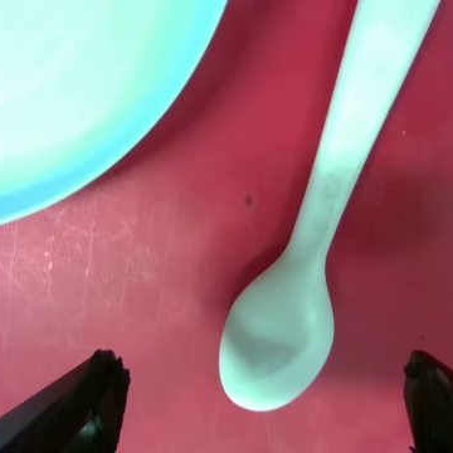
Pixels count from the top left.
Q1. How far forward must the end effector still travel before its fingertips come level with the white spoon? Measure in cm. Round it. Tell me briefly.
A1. About 3 cm, forward only.

